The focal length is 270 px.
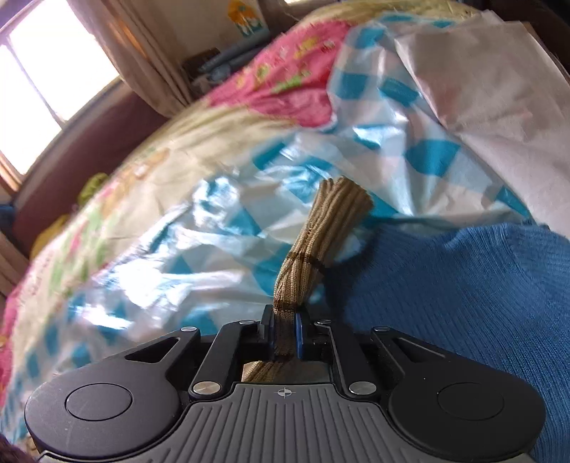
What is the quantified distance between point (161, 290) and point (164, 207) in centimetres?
20.8

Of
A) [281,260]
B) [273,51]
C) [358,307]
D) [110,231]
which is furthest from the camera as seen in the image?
[273,51]

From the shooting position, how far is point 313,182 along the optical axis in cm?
27.3

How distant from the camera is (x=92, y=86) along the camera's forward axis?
1380mm

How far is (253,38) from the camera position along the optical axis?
3.316 feet

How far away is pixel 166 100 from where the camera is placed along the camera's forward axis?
148.1cm

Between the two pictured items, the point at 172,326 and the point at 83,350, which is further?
the point at 83,350

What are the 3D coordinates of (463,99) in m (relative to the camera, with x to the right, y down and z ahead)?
(0.221, -0.183, 0.238)

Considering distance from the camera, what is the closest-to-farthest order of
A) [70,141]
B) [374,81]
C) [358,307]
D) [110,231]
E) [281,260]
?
[358,307]
[281,260]
[374,81]
[110,231]
[70,141]

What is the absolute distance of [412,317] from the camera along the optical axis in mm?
142

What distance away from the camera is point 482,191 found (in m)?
0.168

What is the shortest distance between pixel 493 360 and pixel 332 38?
55.2 cm

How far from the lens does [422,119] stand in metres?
0.249

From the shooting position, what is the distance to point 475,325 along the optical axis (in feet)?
0.389

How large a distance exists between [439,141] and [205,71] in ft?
4.433

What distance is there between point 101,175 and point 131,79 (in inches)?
27.23

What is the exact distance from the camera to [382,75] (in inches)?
12.60

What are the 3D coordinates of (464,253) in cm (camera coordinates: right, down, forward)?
(11.8, 0.5, 14.8)

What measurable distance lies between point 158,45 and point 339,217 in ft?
6.460

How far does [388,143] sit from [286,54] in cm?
40.0

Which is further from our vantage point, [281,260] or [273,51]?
[273,51]

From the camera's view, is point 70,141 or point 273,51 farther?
point 70,141

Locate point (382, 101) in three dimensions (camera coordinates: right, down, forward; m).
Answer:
(0.133, -0.201, 0.312)
